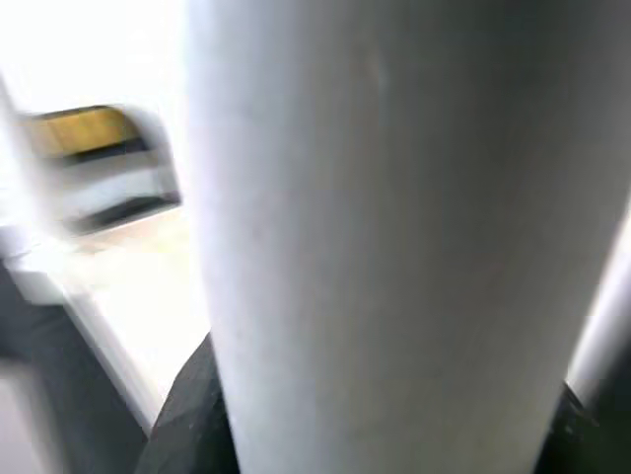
Operator: How far is the leg at (393,237) away from the spot at pixel (184,436)?
Robot: 1.7 inches
Operator: Along the viewing direction, how far away is the leg at (393,237)?
Robot: 2.1 inches
Operator: The spot at pixel (292,149) is how far from the camera?
Robot: 2.1 inches
Operator: how far away is the spot at pixel (241,85) from the camera in this shot
Robot: 2.0 inches
Operator: Tell me how far into the scene the spot at pixel (574,44) sits, measured from the camera.
Robot: 1.9 inches
